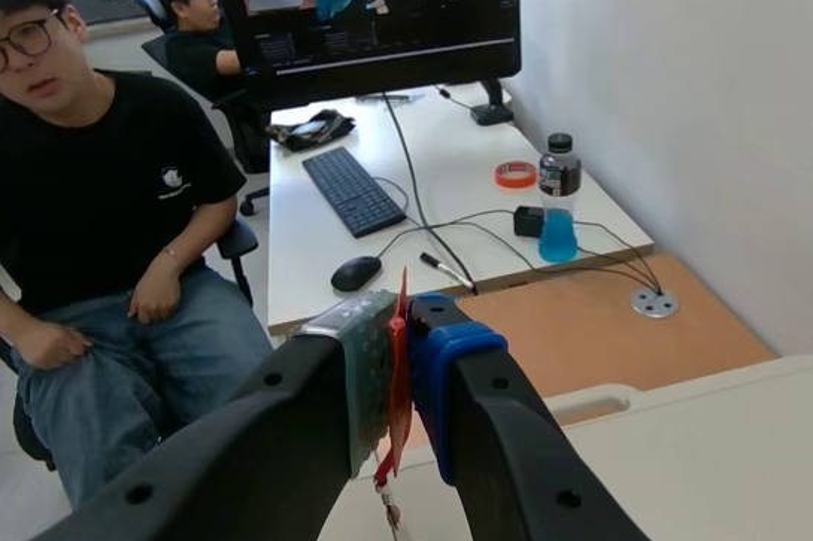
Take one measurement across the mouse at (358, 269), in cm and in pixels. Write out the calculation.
Physical size ≈ 8.9 cm
Opposite edges: (336, 290), (373, 257)
Size in pixels = sqrt((373 - 336)^2 + (290 - 257)^2) = 50 px
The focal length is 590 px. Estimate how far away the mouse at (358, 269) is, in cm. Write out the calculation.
Depth = focal length * physical size / size in pixels = 590 * 8.9 / 50 = 105.0 cm
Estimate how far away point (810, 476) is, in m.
0.441
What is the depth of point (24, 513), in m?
1.501
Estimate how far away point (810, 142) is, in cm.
69.2
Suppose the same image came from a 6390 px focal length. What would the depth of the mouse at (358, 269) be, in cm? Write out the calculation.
Depth = focal length * physical size / size in pixels = 6390 * 8.9 / 50 = 1137.4 cm
